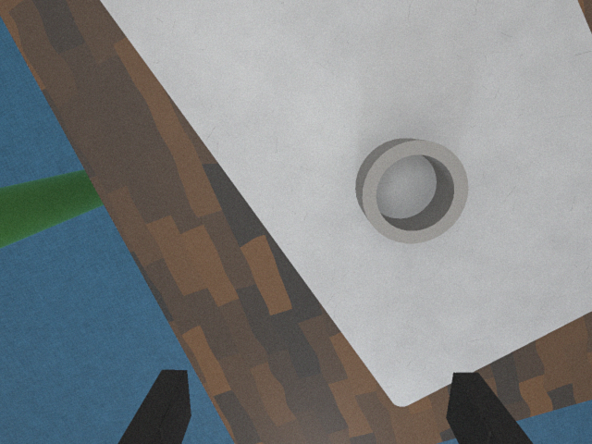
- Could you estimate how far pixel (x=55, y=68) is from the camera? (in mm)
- 370 mm
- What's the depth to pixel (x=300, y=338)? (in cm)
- 45.1 cm
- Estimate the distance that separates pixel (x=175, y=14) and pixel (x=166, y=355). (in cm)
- 139.6 cm
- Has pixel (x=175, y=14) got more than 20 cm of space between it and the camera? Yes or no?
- yes
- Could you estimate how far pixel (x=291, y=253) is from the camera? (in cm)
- 42.0 cm
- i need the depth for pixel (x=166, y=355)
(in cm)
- 145.6 cm
